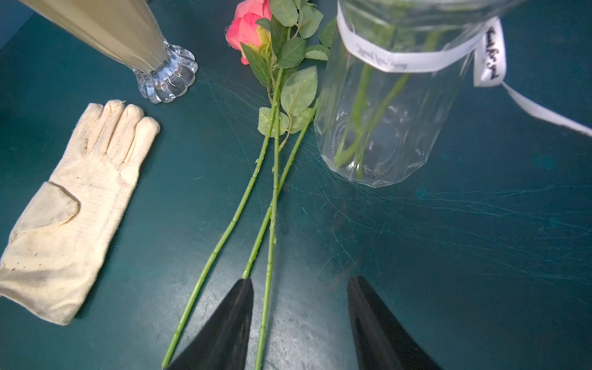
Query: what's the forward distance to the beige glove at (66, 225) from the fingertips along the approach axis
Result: Around 14.1 centimetres.
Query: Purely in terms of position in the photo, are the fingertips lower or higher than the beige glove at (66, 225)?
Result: Lower.
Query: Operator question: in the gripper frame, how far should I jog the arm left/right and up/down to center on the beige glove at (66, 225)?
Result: Left by 28.9 centimetres, down by 8.0 centimetres.
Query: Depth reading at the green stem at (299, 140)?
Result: Around 25.2 centimetres.
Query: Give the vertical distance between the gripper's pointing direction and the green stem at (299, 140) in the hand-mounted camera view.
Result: Up by 1.2 centimetres.
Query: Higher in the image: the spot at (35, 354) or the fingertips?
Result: The fingertips.
